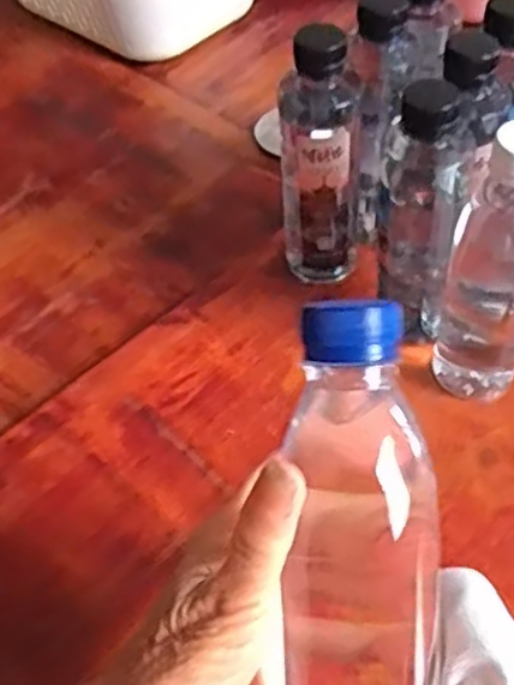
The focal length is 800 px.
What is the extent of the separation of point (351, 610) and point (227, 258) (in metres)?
0.368

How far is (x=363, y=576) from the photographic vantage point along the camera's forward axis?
0.990ft

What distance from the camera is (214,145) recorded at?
0.764 meters

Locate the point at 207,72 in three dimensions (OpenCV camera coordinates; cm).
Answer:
(-4.8, -26.7, 84.4)

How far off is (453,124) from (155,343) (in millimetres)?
248

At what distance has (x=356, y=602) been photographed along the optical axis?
301mm

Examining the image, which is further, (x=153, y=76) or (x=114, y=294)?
(x=153, y=76)

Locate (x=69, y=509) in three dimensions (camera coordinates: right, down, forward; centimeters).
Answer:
(-11.6, 10.5, 48.9)

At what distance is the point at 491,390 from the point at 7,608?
33.2 cm

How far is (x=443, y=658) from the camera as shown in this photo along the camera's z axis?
11.24 inches

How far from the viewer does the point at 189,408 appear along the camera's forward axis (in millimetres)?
532

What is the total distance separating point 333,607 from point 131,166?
54.5 centimetres

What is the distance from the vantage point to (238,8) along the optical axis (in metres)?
0.883

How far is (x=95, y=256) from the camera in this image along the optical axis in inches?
26.23

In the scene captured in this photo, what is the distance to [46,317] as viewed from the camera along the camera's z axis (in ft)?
2.057

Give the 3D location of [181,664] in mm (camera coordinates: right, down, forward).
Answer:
(-23, 101, 241)

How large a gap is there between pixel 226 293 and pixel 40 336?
14.6 cm

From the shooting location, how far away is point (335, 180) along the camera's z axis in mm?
535

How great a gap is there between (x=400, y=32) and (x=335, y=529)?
1.144 ft
